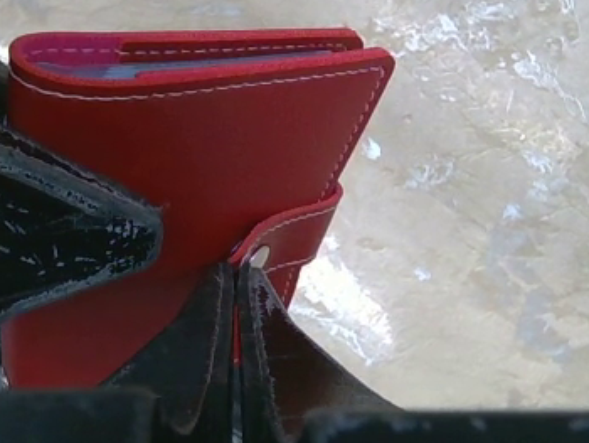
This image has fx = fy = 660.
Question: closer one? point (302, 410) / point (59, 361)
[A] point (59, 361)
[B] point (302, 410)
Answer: [B] point (302, 410)

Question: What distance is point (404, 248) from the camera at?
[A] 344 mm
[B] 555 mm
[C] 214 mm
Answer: [A] 344 mm

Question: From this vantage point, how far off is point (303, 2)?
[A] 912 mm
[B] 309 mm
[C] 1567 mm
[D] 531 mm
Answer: [B] 309 mm

